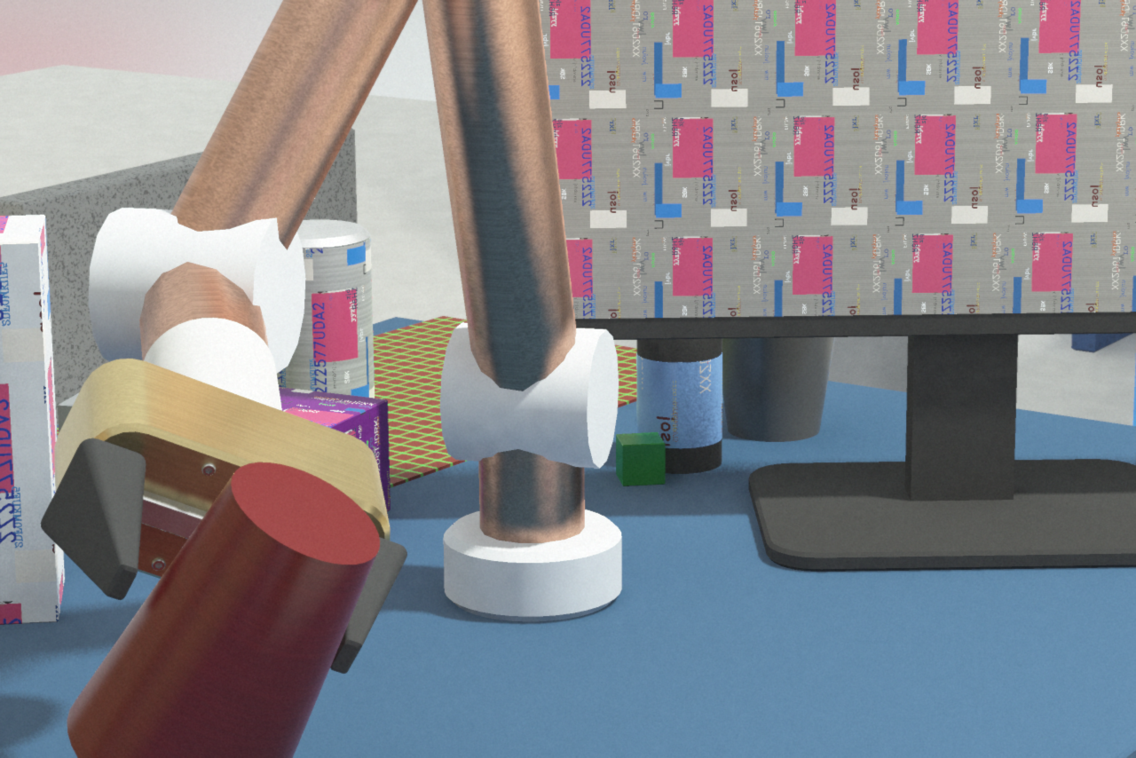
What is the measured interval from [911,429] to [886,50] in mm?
205

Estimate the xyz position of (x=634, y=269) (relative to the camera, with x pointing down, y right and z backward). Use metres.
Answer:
(-0.057, 0.034, -1.539)

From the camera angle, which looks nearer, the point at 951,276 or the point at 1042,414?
the point at 951,276

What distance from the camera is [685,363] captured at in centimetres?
165.8

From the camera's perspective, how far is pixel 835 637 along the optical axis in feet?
4.60

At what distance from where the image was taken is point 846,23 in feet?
4.95

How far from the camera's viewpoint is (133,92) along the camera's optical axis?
743.1cm

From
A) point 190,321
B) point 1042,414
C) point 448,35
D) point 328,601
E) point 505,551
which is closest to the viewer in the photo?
point 328,601

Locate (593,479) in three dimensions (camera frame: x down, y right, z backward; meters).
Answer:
(0.057, 0.014, -1.664)

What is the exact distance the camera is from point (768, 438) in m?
1.74

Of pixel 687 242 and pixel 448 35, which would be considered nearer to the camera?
pixel 448 35

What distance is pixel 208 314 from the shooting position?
3.891 feet

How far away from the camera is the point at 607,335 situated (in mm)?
1435

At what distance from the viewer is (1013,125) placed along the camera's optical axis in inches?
60.00

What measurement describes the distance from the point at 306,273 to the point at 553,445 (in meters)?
0.34

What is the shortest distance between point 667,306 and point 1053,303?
0.20m

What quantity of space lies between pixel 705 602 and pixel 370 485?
372mm

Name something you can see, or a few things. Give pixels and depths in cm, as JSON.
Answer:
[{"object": "bottle", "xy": [682, 400], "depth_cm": 166.3}]
